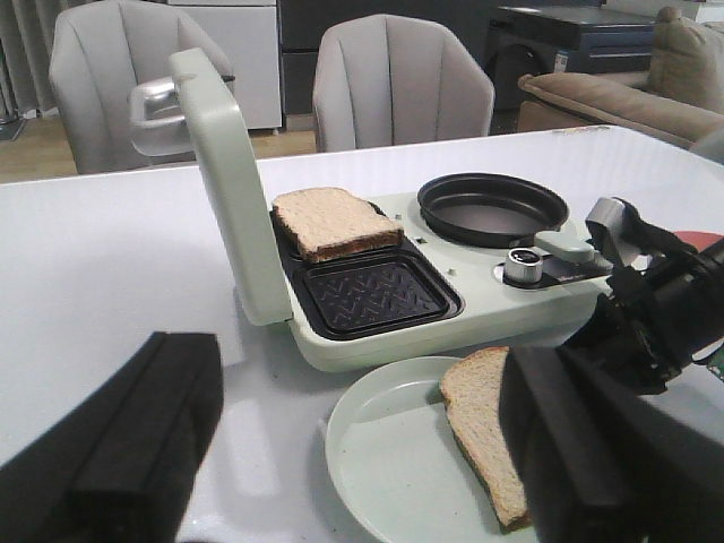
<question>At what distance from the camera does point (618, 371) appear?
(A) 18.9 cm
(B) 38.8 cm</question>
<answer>(B)</answer>
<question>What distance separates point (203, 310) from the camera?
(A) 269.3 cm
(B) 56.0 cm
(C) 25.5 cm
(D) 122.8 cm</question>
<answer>(B)</answer>
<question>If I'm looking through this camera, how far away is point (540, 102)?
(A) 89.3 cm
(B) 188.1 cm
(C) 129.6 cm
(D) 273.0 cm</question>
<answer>(B)</answer>
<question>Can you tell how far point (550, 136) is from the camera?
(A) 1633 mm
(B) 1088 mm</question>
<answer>(B)</answer>
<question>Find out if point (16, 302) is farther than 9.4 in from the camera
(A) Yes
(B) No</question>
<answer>(A)</answer>
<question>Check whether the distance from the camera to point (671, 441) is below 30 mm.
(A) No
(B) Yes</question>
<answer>(A)</answer>
